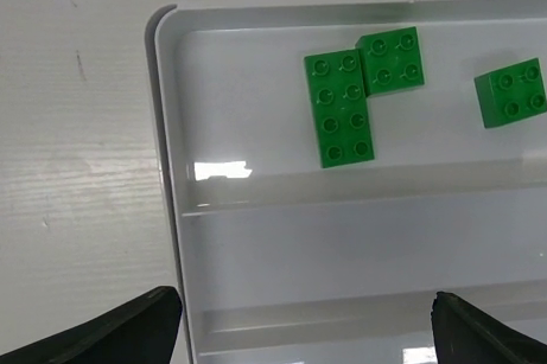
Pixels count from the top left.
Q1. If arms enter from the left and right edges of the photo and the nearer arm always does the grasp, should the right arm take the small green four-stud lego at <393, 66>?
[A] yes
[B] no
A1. A

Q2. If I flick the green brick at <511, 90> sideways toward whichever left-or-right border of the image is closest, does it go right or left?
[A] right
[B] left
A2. A

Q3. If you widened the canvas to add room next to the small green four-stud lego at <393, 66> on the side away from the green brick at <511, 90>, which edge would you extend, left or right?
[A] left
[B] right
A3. A

